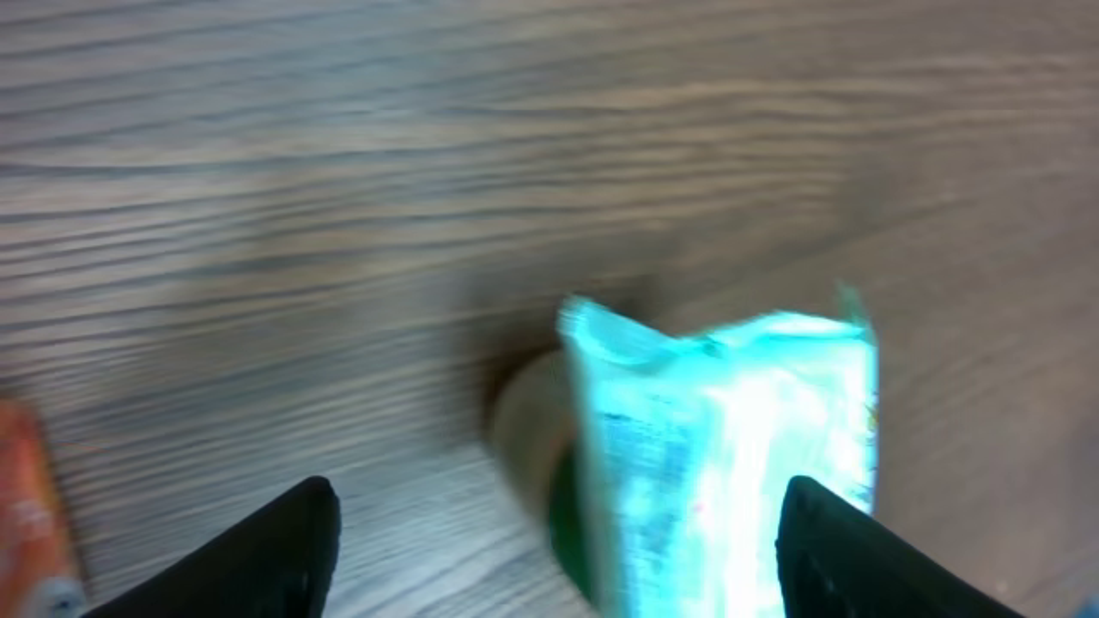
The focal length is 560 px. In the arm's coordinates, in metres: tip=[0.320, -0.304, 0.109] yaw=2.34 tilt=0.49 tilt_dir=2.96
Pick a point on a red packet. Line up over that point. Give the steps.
Red packet: at (40, 575)
Going straight down, the gripper lands at: (419, 349)
Gap right in the image ~ -0.109 m
Gap up in the image ~ -0.052 m
Image right, in the arm's axes = (cos(yaw), sin(yaw)) = (cos(2.34), sin(2.34)) = (-0.696, 0.718)
Image up, in the arm's axes = (-sin(yaw), cos(yaw)) = (-0.718, -0.696)
Move = gap right * image right + gap up * image up = -0.109 * (-0.696, 0.718) + (-0.052) * (-0.718, -0.696) = (0.113, -0.042) m
Goal = tip + move = (0.320, -0.304) + (0.113, -0.042) = (0.433, -0.346) m
Length of the move = sqrt(0.113**2 + (-0.042)**2) = 0.121 m
Lined up to begin with (within 0.02 m)? 0.121 >= 0.02, so no
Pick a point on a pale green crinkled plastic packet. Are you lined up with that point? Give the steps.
Pale green crinkled plastic packet: at (727, 409)
Going straight down, the gripper lands at: (419, 349)
Gap right in the image ~ 0.043 m
Gap up in the image ~ 0.010 m (as if seen from straight overhead; perspective puts the point's pixel below the landing spot)
Image right, in the arm's axes = (cos(yaw), sin(yaw)) = (cos(2.34), sin(2.34)) = (-0.696, 0.718)
Image up, in the arm's axes = (-sin(yaw), cos(yaw)) = (-0.718, -0.696)
Move = gap right * image right + gap up * image up = 0.043 * (-0.696, 0.718) + 0.010 * (-0.718, -0.696) = (-0.037, 0.024) m
Goal = tip + move = (0.320, -0.304) + (-0.037, 0.024) = (0.283, -0.280) m
Length of the move = sqrt((-0.037)**2 + 0.024**2) = 0.044 m
Lined up (within 0.02 m)? 0.044 >= 0.02, so no
